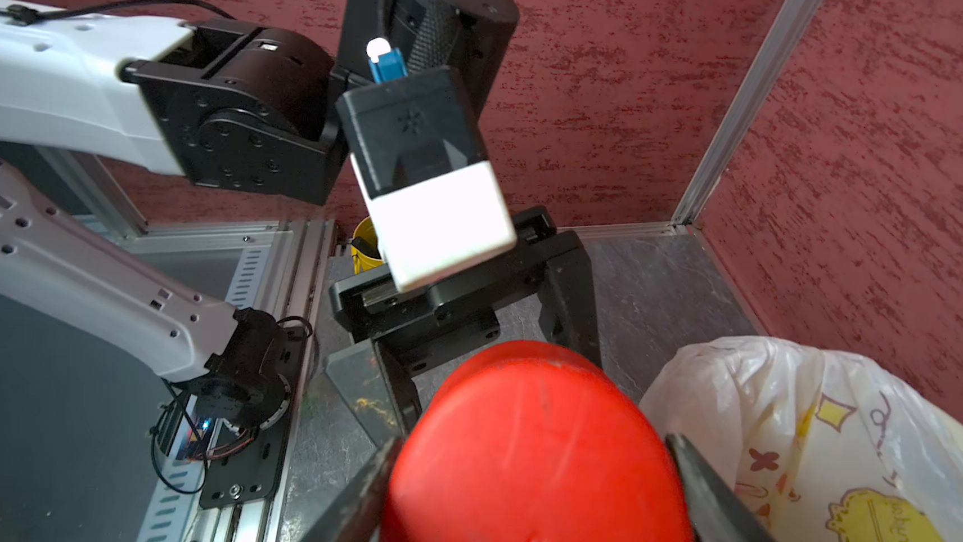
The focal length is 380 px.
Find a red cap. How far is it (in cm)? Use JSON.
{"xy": [536, 496], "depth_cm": 7.1}
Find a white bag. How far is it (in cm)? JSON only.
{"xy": [836, 454], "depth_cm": 26.1}
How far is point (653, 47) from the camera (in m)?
0.578
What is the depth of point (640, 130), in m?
0.681
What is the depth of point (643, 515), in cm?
7.1
